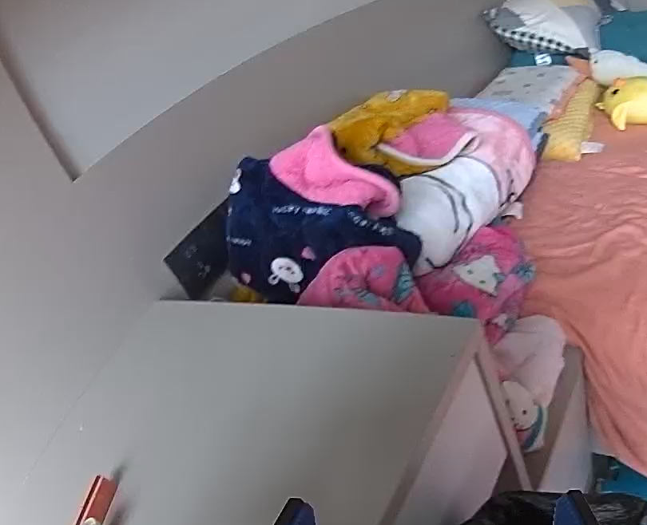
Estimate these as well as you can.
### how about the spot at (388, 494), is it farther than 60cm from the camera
no

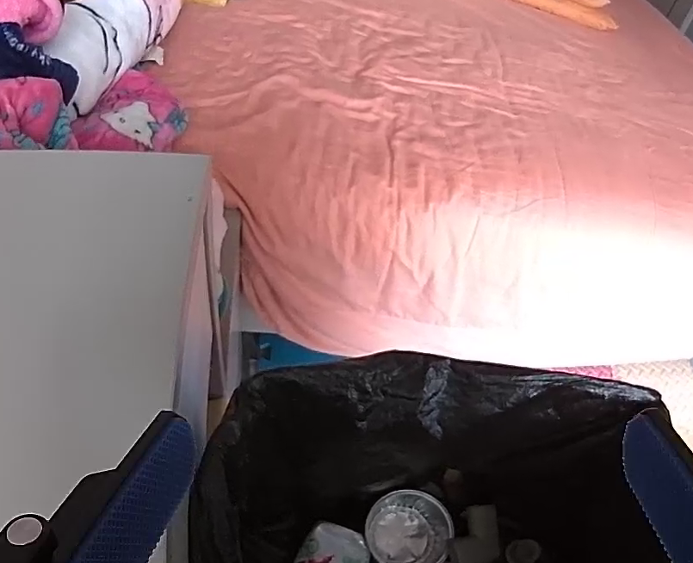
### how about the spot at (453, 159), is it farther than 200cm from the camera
no

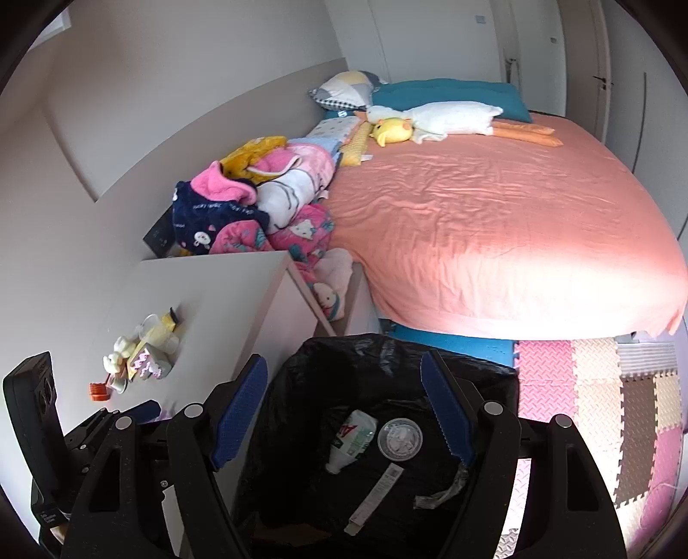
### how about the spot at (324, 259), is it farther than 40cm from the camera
yes

